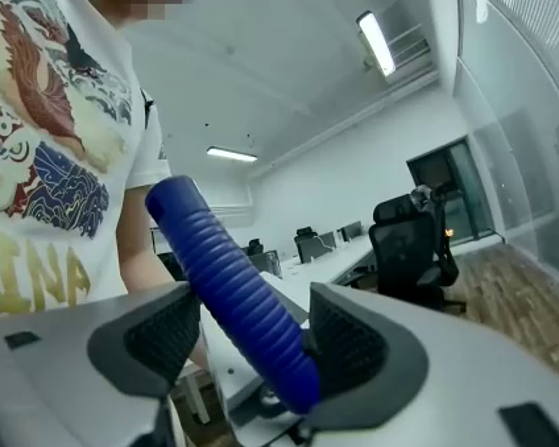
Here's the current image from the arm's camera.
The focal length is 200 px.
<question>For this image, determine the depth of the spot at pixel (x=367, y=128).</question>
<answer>About 357.2 centimeters.</answer>
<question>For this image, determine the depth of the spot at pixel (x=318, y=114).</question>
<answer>About 398.7 centimeters.</answer>
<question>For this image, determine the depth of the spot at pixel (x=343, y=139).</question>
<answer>About 390.3 centimeters.</answer>
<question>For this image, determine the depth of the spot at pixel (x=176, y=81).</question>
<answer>About 220.0 centimeters.</answer>
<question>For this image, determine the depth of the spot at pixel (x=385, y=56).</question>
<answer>About 182.7 centimeters.</answer>
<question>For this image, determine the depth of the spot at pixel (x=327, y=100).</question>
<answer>About 359.3 centimeters.</answer>
